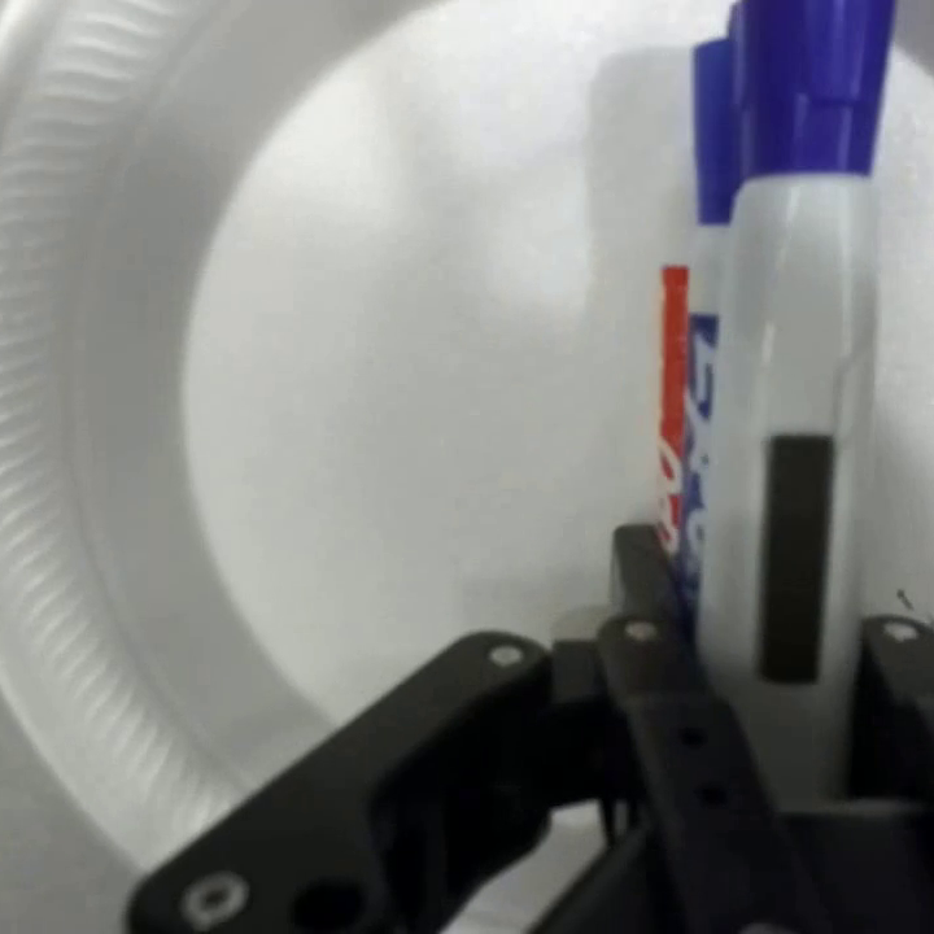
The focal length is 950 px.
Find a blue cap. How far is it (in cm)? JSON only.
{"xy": [812, 40], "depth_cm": 10.9}
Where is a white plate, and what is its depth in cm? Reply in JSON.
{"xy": [305, 225], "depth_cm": 16.0}
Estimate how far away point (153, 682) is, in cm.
17.7
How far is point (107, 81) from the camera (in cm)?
16.3
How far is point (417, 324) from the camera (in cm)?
16.6
